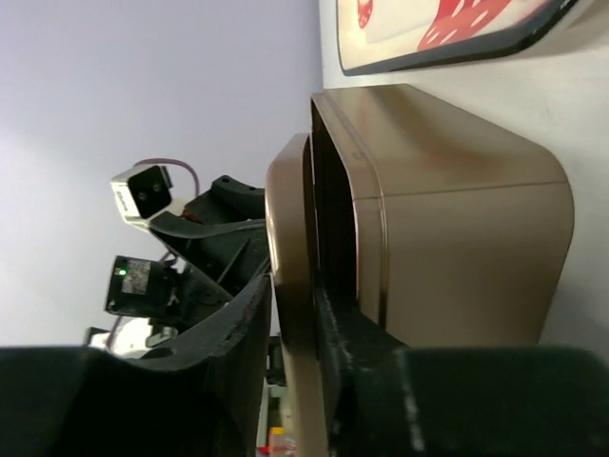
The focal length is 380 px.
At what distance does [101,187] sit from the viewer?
2.704 feet

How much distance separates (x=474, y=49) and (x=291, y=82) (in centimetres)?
69.3

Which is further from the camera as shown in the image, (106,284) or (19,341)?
(19,341)

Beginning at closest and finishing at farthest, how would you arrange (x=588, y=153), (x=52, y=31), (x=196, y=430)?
1. (x=196, y=430)
2. (x=588, y=153)
3. (x=52, y=31)

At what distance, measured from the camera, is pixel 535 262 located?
117 mm

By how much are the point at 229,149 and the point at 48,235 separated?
18.70 inches

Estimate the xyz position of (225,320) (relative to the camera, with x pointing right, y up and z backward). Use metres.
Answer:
(-0.020, -0.022, -0.094)

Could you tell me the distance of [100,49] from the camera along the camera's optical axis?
728mm

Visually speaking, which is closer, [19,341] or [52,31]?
[52,31]

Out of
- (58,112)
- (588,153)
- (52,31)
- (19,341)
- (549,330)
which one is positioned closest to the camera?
(588,153)

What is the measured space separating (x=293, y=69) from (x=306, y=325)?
2.376 ft

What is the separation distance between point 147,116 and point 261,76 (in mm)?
252

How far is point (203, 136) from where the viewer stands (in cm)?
79.8

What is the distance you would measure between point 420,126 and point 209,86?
702 mm

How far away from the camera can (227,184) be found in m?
0.358

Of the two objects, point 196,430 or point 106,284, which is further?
point 106,284

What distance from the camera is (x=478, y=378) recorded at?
0.032m

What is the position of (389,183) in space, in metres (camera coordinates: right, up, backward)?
(0.026, 0.015, -0.116)

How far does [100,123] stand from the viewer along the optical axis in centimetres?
77.8

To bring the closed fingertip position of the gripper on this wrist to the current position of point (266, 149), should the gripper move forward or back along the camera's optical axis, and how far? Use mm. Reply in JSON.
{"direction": "forward", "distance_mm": 665}

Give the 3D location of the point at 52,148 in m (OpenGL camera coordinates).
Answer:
(-0.539, 0.177, -0.791)

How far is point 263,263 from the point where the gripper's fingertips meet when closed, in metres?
0.140

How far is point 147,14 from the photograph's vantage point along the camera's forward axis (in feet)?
2.326

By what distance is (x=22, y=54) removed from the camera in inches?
28.52

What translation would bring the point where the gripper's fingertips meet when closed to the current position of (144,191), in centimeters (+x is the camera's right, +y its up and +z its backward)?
(-14.3, 5.5, -19.3)

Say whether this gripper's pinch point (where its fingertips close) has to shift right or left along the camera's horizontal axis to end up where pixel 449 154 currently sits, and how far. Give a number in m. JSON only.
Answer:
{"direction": "right", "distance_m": 0.052}
